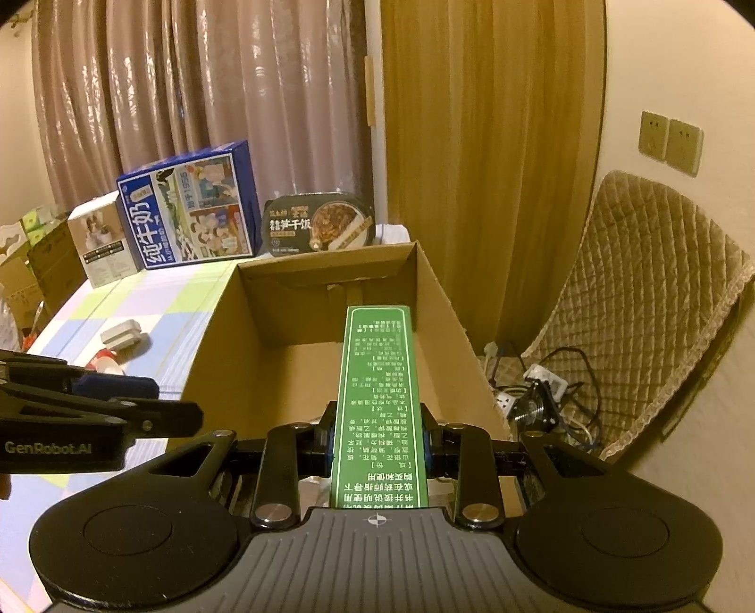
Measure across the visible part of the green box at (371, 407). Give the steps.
Real span ≈ 2.6 cm
Opposite edges: (338, 408), (420, 406)
Span in pixels = √((420 − 338)² + (408 − 406)²) = 82 px
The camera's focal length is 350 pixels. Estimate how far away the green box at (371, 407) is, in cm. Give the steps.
Depth = focal length × real span ÷ span in pixels = 350 × 2.6 ÷ 82 = 11.1 cm
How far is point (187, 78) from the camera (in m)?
1.07
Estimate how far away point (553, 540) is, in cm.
4.6
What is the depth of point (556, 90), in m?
0.56
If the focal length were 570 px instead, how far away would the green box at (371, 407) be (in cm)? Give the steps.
Depth = focal length × real span ÷ span in pixels = 570 × 2.6 ÷ 82 = 18.1 cm
